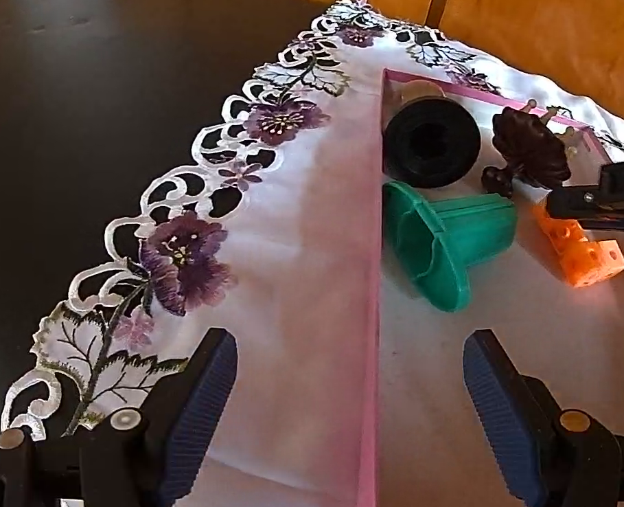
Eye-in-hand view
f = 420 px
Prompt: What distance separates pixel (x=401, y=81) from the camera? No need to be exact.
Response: 12 in

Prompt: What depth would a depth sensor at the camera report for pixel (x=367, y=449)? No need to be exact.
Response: 6 in

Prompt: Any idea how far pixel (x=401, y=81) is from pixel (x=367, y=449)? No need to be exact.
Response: 10 in

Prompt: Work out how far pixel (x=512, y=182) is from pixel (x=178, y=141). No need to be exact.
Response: 9 in

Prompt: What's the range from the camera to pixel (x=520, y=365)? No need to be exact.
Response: 7 in

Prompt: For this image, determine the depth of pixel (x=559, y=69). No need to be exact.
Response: 18 in

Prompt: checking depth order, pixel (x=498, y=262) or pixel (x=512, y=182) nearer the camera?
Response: pixel (x=498, y=262)

